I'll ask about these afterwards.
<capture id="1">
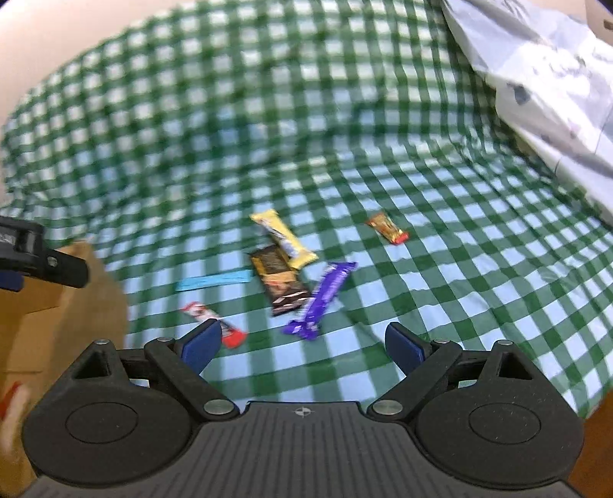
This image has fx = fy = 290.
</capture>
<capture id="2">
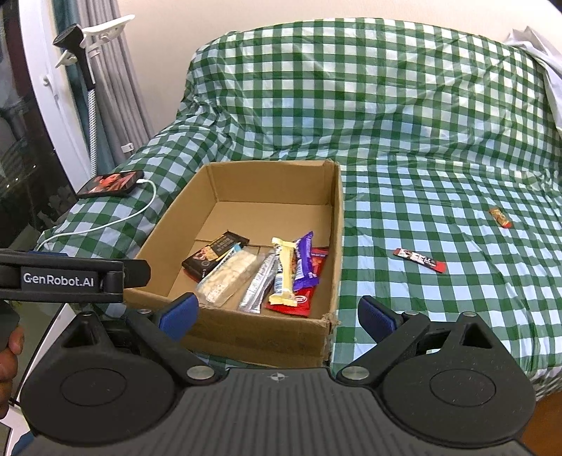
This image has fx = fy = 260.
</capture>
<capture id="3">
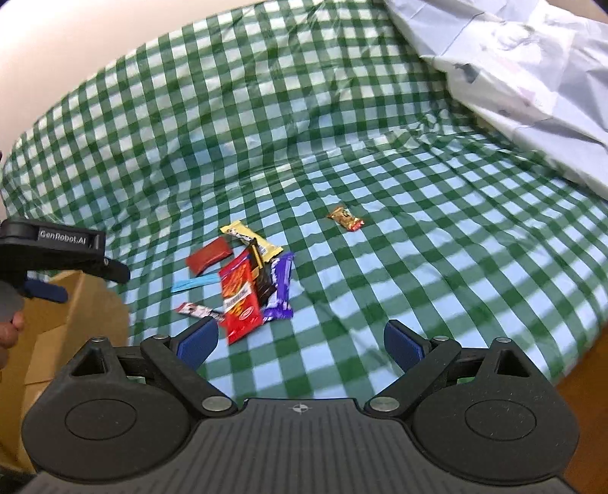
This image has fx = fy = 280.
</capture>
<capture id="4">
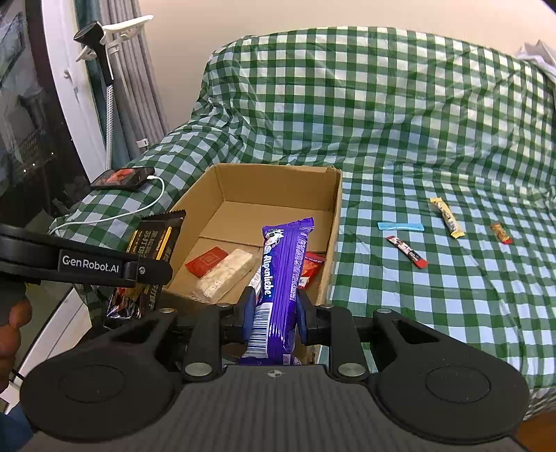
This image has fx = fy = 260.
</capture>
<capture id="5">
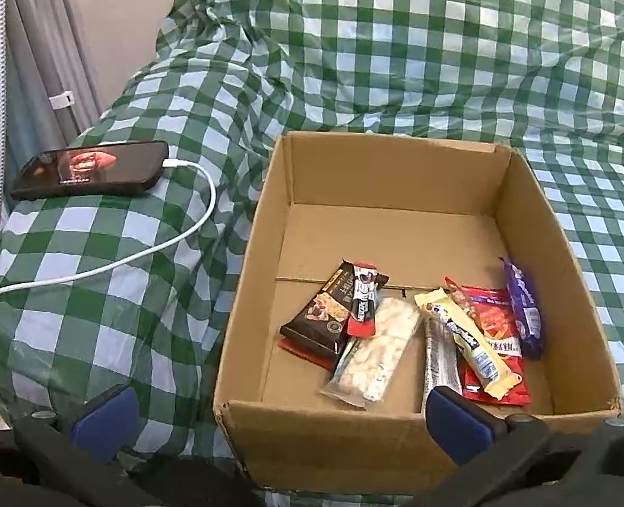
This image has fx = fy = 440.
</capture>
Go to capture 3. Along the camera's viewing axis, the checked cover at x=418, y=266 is 0.362 meters out.
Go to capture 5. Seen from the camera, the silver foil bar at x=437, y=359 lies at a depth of 0.371 meters.
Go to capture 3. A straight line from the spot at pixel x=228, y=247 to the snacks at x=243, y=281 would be 0.114 meters long.
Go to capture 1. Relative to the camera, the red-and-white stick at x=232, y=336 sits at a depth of 0.324 meters.
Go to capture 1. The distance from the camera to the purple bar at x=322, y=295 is 0.330 meters.
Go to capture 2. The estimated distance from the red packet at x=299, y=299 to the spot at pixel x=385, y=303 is 0.141 meters.
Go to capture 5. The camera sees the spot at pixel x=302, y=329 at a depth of 0.383 meters.
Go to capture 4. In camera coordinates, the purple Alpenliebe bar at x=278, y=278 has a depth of 0.141 meters.
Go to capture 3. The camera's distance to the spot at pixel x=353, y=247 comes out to 0.420 meters.
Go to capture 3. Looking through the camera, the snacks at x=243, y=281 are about 0.395 meters away.
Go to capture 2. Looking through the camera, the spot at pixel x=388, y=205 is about 0.566 meters away.
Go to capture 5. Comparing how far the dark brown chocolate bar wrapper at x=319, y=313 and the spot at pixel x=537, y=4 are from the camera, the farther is the spot at pixel x=537, y=4.
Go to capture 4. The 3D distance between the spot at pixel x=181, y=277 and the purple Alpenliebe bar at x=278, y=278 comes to 0.358 meters.
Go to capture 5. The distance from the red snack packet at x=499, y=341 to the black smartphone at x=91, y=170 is 0.421 meters.
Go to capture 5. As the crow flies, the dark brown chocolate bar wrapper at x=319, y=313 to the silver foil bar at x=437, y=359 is 0.115 meters.
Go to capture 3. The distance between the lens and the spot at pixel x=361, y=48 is 0.569 meters.
